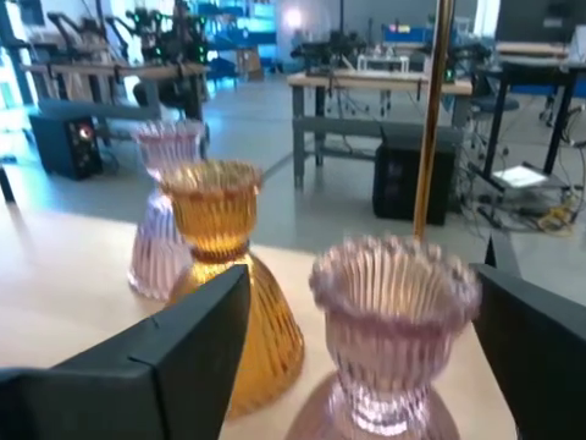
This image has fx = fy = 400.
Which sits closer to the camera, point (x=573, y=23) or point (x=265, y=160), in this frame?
Point (x=573, y=23).
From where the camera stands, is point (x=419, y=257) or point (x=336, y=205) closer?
Point (x=419, y=257).
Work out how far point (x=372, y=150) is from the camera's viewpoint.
3.02 m.
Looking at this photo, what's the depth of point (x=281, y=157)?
3.80 m.
